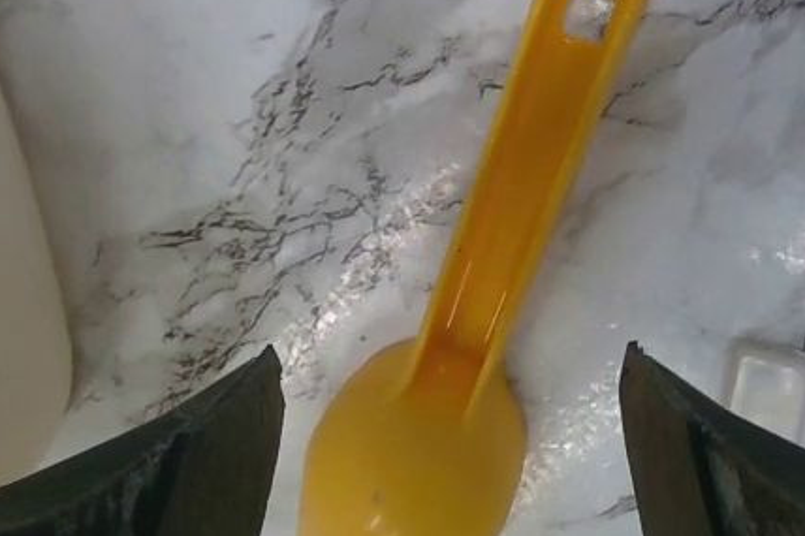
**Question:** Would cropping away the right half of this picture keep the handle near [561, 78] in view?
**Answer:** no

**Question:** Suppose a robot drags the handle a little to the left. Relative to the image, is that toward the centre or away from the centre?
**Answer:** toward the centre

